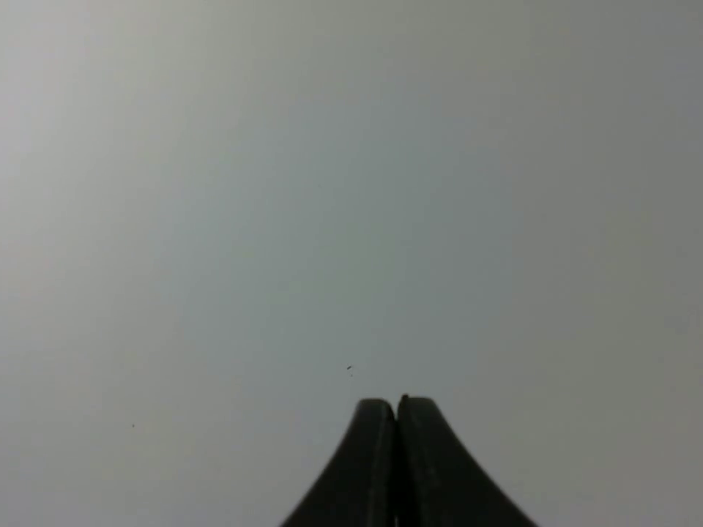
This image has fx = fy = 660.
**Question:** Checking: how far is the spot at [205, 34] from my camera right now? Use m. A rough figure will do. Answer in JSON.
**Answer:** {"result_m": 0.74}

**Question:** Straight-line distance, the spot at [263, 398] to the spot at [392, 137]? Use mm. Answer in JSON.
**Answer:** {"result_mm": 300}

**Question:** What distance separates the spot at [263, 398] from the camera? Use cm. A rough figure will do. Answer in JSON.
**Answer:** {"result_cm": 70}

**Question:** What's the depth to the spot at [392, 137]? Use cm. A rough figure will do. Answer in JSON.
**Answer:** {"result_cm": 65}

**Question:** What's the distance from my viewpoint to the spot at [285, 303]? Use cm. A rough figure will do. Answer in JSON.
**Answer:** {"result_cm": 69}

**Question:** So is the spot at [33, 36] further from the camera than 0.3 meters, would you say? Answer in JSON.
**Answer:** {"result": true}

